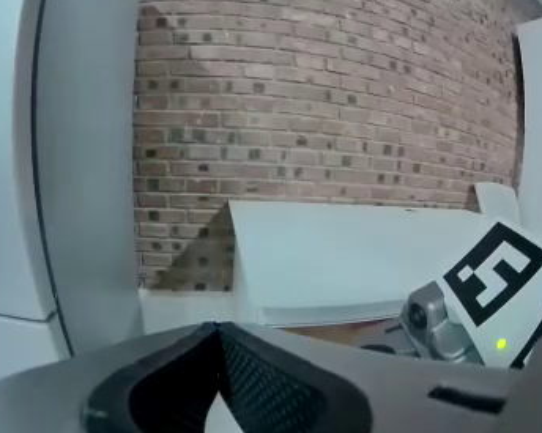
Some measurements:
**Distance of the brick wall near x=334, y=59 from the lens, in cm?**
roughly 82.3 centimeters

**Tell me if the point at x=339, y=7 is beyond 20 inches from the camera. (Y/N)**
Y

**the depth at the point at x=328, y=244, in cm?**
roughly 56.9 centimeters

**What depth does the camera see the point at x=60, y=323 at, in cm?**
roughly 26.9 centimeters

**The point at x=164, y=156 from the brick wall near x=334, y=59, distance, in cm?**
roughly 74.0 centimeters

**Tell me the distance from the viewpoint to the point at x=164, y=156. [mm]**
roughly 763 millimeters

